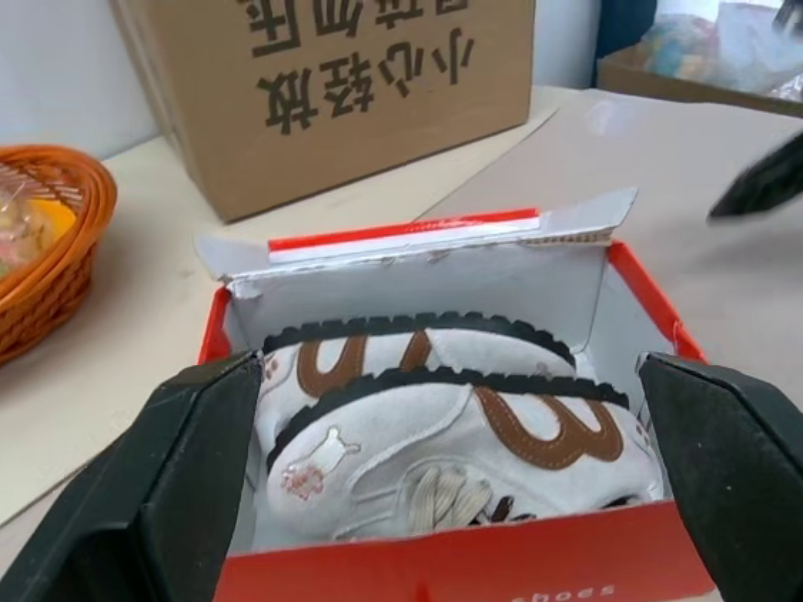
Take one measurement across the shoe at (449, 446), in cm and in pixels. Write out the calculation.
Actual span ≈ 14.0 cm
Edges: (268, 470), (637, 422)
Apparent span = sqrt((637 - 268)^2 + (470 - 422)^2) = 372 px
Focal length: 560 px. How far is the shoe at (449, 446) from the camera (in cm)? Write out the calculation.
Depth = focal length * actual span / apparent span = 560 * 14.0 / 372 = 21.1 cm
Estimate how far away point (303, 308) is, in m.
0.268
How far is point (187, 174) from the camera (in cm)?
53.4
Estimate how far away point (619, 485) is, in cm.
19.5
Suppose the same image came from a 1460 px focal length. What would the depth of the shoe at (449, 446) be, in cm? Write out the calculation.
Depth = focal length * actual span / apparent span = 1460 * 14.0 / 372 = 54.9 cm
